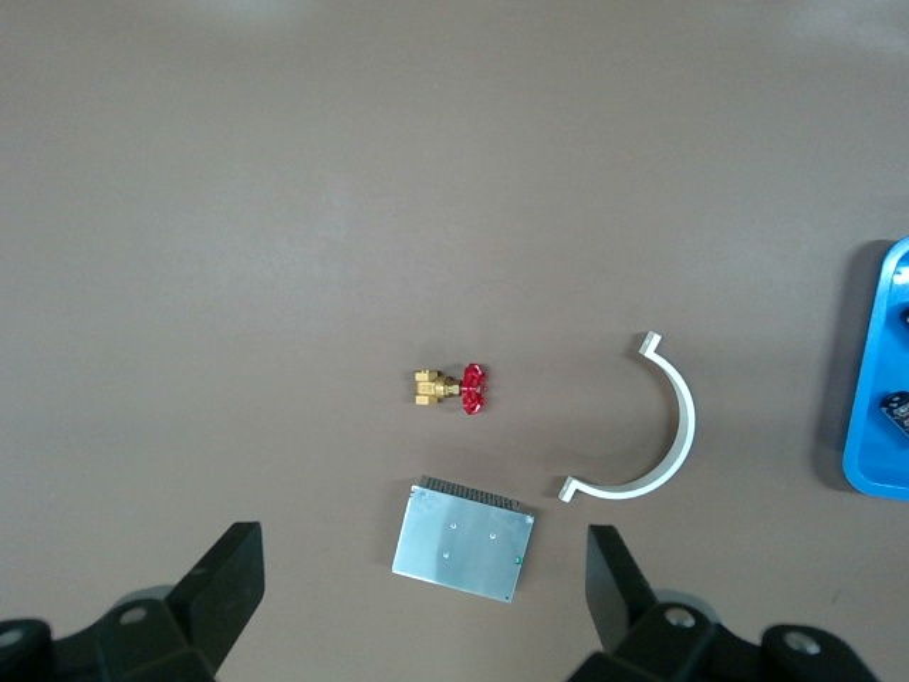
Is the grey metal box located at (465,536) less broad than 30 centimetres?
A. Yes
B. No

A

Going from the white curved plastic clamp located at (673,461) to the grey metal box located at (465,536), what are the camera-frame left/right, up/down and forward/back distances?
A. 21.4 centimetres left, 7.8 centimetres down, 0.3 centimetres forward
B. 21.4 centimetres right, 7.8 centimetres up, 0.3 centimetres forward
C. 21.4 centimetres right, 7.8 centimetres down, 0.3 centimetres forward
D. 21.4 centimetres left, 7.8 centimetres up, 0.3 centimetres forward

A

